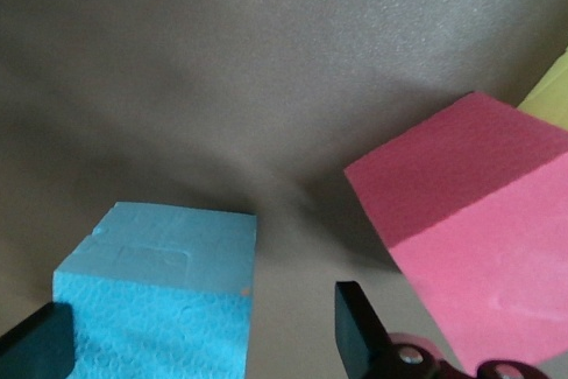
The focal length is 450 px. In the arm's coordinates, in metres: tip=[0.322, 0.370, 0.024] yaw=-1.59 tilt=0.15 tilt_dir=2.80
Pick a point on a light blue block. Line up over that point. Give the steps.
Light blue block: pixel (162, 308)
Spot straight below the gripper: (203, 288)
Gap right in the picture ≈ -0.008 m
Gap up in the picture ≈ 0.013 m, ignoring height (the point only appears below the landing spot because of the viewpoint)
Picture right, in the arm's axes = (cos(yaw), sin(yaw)) = (cos(-1.59), sin(-1.59)) = (-0.019, -1.000)
Picture up, in the arm's axes = (-sin(yaw), cos(yaw)) = (1.000, -0.019)
Move = gap right × picture right + gap up × picture up = -0.008 × (-0.019, -1.000) + 0.013 × (1.000, -0.019) = (0.013, 0.008) m
Target = tip + move = (0.322, 0.370) + (0.013, 0.008) = (0.335, 0.378) m
Distance to move = √(0.013² + 0.008²) = 0.015 m
Lined up before the move (within 0.02 m)? 0.015 < 0.02, so yes
